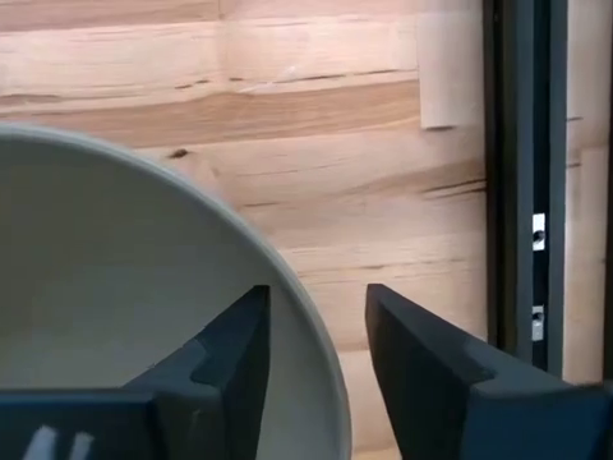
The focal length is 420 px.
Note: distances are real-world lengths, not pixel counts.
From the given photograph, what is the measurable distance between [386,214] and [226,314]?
10.4 cm

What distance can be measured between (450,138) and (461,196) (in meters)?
0.02

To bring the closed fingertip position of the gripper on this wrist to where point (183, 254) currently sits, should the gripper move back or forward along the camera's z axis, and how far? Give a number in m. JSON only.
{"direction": "forward", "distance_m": 0.053}

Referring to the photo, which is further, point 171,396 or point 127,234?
point 127,234

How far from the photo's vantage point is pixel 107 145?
15.1 cm

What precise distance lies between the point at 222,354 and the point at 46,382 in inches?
5.36

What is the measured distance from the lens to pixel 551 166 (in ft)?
0.54

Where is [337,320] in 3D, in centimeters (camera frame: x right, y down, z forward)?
(1.3, 3.8, 17.7)

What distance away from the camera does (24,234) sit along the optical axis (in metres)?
0.15

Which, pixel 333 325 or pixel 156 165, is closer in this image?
pixel 156 165

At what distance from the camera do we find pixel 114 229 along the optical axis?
158 millimetres

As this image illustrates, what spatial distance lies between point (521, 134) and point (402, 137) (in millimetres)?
44

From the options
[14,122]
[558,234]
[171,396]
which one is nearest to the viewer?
[171,396]

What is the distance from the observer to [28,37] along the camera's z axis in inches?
5.75

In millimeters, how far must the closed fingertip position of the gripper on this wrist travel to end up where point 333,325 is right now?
71

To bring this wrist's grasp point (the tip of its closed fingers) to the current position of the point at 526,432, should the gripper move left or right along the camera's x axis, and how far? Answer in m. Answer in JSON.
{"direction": "right", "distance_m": 0.021}

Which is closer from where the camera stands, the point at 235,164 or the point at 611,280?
the point at 235,164

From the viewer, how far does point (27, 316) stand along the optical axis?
0.16 meters

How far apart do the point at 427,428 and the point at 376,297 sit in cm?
3.2

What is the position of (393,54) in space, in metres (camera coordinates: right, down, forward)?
(0.034, -0.070, 0.166)

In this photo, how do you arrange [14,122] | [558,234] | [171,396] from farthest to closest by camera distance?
1. [558,234]
2. [14,122]
3. [171,396]

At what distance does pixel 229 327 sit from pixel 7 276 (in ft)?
0.42

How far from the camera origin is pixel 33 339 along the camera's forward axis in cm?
15.9

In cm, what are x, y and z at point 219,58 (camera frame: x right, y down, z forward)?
(-3.4, -6.6, 15.7)

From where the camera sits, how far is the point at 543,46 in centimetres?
16.3

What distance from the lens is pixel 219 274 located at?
166 mm

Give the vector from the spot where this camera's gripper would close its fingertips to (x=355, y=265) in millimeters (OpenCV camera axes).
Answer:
(16, -4, 65)
